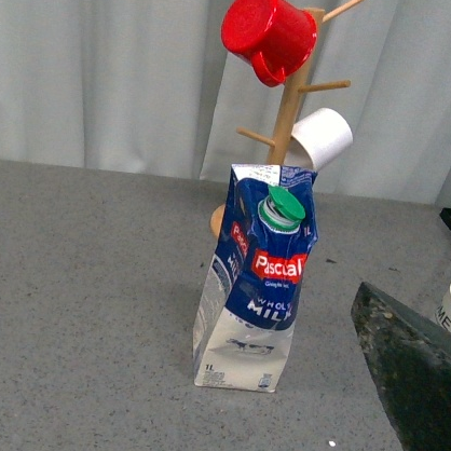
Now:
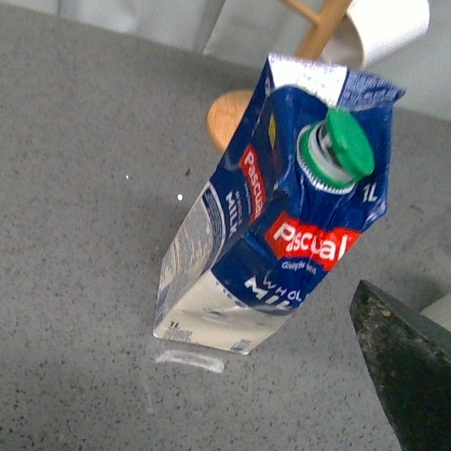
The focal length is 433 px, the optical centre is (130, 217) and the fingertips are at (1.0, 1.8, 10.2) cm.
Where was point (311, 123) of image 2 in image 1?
[264, 198]
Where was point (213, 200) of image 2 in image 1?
[219, 265]
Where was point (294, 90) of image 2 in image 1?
[249, 180]
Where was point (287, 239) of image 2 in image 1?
[263, 265]
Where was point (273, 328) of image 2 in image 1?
[283, 353]
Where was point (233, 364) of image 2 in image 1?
[263, 400]
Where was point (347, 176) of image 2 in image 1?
[290, 222]
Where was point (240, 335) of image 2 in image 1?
[261, 368]
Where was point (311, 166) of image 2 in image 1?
[268, 220]
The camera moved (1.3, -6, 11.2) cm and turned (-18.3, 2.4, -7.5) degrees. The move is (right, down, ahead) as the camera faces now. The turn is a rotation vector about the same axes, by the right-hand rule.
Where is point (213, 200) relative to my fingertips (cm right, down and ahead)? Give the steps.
In image 1: (219, 265)
Lens distortion: small
With the camera's turn undone = (219, 265) rotated by (18.3, -2.4, 7.5) degrees = (203, 136)
Shift in y = 136 - 200 = -64 px
Pixels from centre = 136 - 217 = -81 px
Depth = (focal length × move down - pixels from centre × move ahead) / shift = (433 × (-6) - (-81) × 11.2) / (-64) = (-2598 - (-907.2)) / (-64) = -1690.8 / (-64) = 26.4 cm
Right of the camera = (x - centre x) × depth / focal length = (213 - 130) × 26.4 / 433 = 5.1 cm
Down from the camera = (y - centre y) × depth / focal length = (200 - 217) × 26.4 / 433 = -1.0 cm
From the fingertips = (right, down, depth) - fingertips = (5.1, -1.0, 26.4) - (1.0, 1.8, 10.2) = (4.1, -2.8, 16.2) cm
If I closed now, would that point be between the fingertips? no
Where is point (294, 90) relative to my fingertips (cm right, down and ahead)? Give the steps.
In image 1: (249, 180)
Lens distortion: small
With the camera's turn undone = (249, 180) rotated by (18.3, -2.4, 7.5) degrees = (251, 50)
Shift in x = 251 - 294 = -43 px
Pixels from centre = 251 - 130 = 121 px
Depth = (focal length × move right - pixels from centre × move ahead) / shift = (433 × 1.3 - 121 × 11.2) / (-43) = (562.9 - 1355.2) / (-43) = -792.3 / (-43) = 18.4 cm
Right of the camera = (x - centre x) × depth / focal length = (294 - 130) × 18.4 / 433 = 7.0 cm
Down from the camera = (y - centre y) × depth / focal length = (90 - 217) × 18.4 / 433 = -5.4 cm
From the fingertips = (right, down, depth) - fingertips = (7.0, -5.4, 18.4) - (1.0, 1.8, 10.2) = (6.0, -7.2, 8.2) cm
If I closed now, would that point be between the fingertips? no
